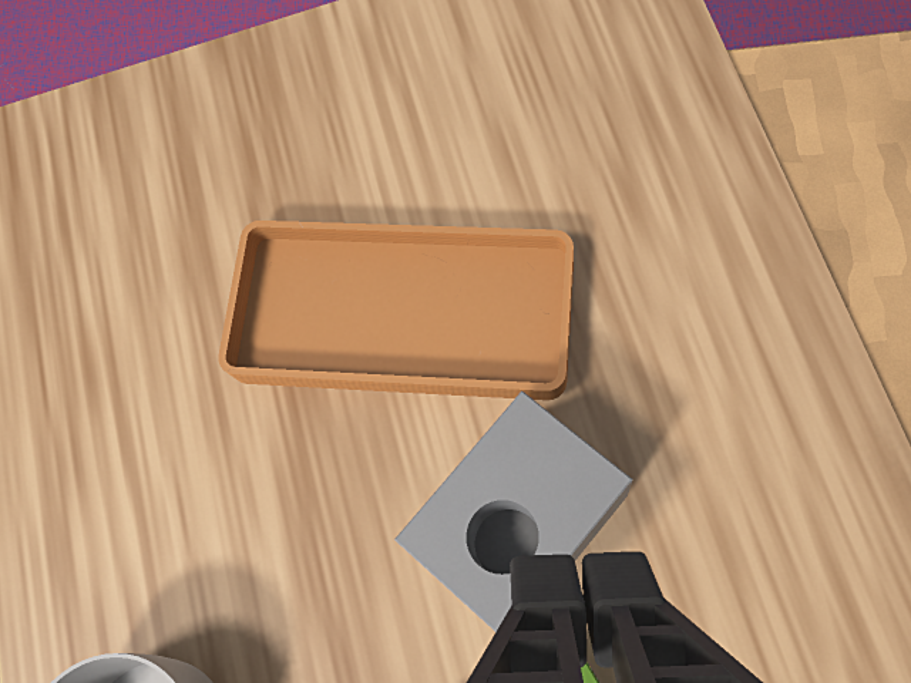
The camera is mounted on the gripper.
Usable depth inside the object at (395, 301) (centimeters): 1.1
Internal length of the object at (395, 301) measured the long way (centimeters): 11.9
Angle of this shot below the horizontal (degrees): 70
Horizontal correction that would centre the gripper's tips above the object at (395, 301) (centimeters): 12.3
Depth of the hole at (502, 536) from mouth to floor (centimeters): 2.2
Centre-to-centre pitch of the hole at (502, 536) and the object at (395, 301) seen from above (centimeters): 9.5
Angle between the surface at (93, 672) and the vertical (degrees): 3
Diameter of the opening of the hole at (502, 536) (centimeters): 2.2
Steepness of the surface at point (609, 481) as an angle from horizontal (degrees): 0
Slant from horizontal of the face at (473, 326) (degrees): 0
